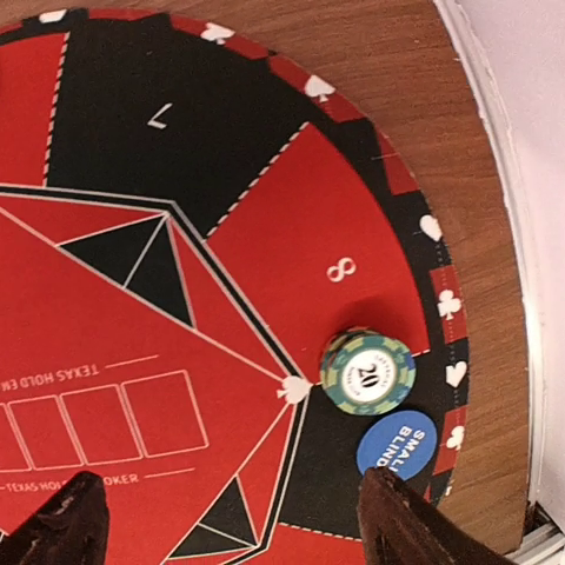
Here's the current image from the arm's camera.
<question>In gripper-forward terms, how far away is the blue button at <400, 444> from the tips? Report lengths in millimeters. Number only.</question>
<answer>80</answer>
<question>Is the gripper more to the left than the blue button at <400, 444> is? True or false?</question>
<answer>True</answer>
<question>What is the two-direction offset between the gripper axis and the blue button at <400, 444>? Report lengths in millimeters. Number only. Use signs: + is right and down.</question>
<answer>95, 75</answer>
